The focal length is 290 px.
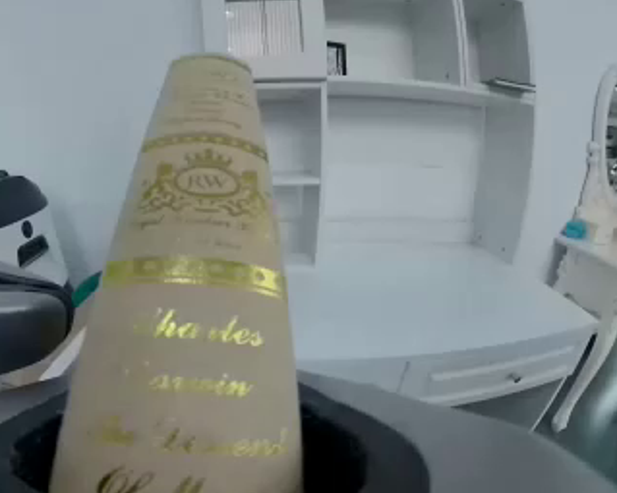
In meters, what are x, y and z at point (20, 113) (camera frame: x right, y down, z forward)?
(-1.058, -0.527, 0.680)

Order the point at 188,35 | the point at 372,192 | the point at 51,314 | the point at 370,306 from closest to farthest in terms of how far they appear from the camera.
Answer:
the point at 51,314
the point at 188,35
the point at 372,192
the point at 370,306

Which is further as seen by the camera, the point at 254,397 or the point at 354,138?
the point at 354,138

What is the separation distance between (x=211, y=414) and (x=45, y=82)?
1.272 m

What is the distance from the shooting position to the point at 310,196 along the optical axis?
897 mm

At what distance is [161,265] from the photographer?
0.249ft

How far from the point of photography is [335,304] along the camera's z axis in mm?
1177

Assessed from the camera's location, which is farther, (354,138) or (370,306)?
(370,306)

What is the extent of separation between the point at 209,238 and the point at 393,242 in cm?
110.6

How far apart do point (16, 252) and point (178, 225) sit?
2.720ft

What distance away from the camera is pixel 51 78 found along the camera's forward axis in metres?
0.680

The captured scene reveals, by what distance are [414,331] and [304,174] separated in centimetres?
85.8

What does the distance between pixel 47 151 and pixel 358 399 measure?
1245mm

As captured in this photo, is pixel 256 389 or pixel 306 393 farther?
pixel 306 393

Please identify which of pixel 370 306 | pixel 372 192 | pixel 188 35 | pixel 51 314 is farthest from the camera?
pixel 370 306

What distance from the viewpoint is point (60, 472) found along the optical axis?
0.154ft

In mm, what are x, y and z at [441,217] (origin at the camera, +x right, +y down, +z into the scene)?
(512, -103, 1160)

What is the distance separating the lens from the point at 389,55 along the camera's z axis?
3.075 ft

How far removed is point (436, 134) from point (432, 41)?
0.321 metres

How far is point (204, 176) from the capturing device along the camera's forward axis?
0.093 meters

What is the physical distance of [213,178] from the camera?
9.5 centimetres

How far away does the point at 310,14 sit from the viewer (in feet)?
2.033

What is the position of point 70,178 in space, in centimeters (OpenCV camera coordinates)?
(-86.0, -25.2, 81.7)
